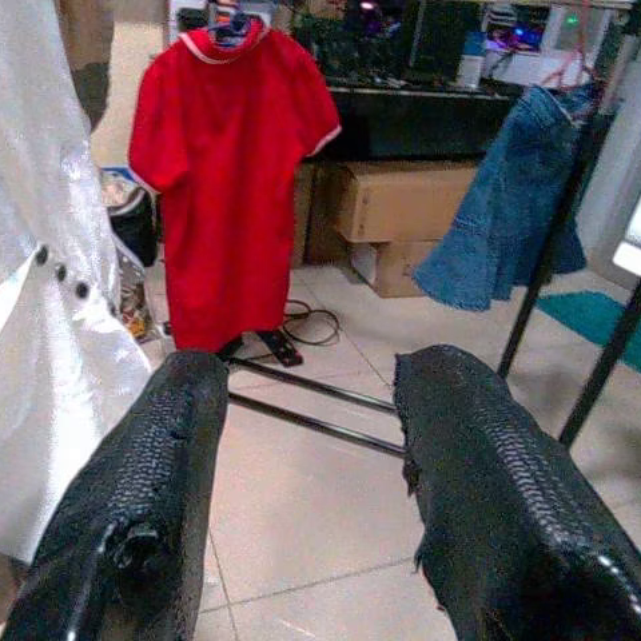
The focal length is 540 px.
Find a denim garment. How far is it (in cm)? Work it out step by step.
Position in the image: (514, 202)
Endpoints: (455, 306), (584, 85)
Apparent span = √((584 - 455)² + (306 - 85)²) = 256 px
Real span ≈ 40.9 cm
Depth = focal length × real span / apparent span = 540 × 40.9 / 256 = 86.3 cm
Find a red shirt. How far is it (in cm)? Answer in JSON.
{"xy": [233, 160], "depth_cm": 105.4}
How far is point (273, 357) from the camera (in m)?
1.373
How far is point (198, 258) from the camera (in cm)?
111.2
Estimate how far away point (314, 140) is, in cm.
109.5
